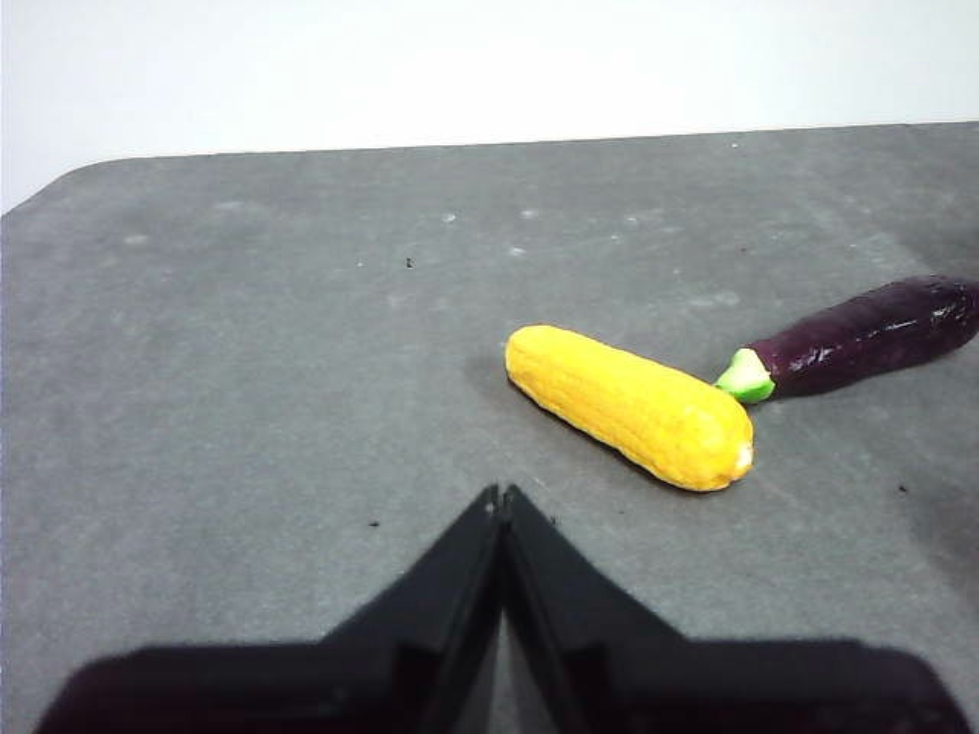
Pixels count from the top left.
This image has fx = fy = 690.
**Question:** Does the eggplant near (906,321) appear on the right-hand side relative to the gripper? Answer yes or no.
**Answer:** yes

**Question:** Going 0.4 metres along the direction the fingers point: short of the eggplant near (906,321) still? Answer yes or no.
**Answer:** no

